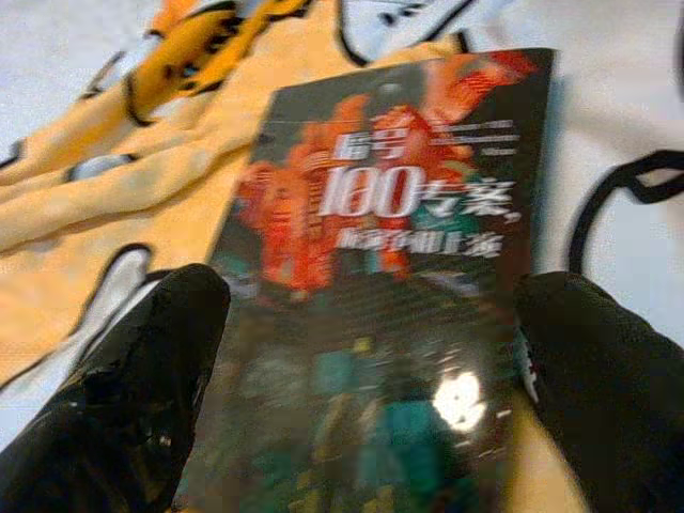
Input: How far away from the viewer does the spot at [269, 218] sit? In cm, please.
Output: 20.4
Input: please estimate depth for the spot at [171, 462]
In cm, please.
Output: 6.7
Input: Please identify which of the spot at [160, 377] and the spot at [269, 100] is nearest the camera.
Output: spot at [160, 377]
Input: Checking: how far is the spot at [420, 415] from my camera right now? In cm, please.
Output: 14.3
Input: Which of the spot at [325, 426] or the spot at [362, 51] is the shorter distance from the camera?
Output: spot at [325, 426]
Input: Now find how far the spot at [420, 415] is from the spot at [269, 218]. In cm, please.
Output: 11.1
